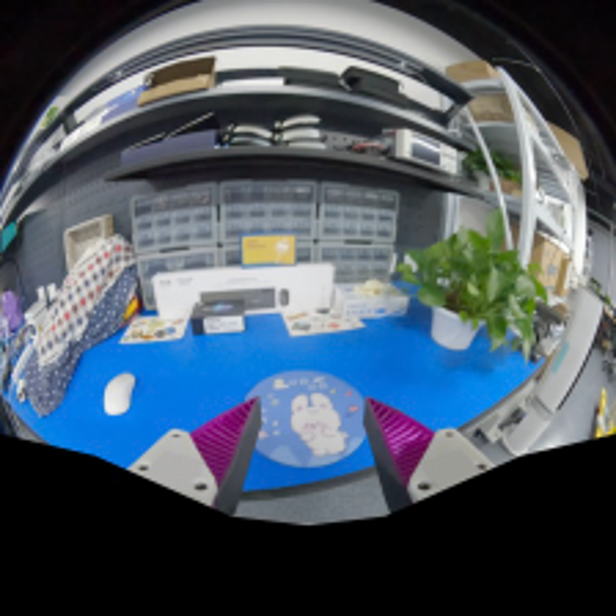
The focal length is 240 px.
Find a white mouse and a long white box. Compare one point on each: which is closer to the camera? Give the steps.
White mouse: at (119, 391), depth ≈ 33.5 cm
Long white box: at (309, 284), depth ≈ 69.6 cm
Comparison: 33.5 < 69.6
Answer: white mouse
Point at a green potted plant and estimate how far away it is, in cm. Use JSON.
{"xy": [477, 284], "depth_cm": 43.6}
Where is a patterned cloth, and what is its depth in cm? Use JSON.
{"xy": [111, 312], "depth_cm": 51.7}
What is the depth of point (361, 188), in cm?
65.9
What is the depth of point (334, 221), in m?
0.70
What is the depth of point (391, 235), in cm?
76.0
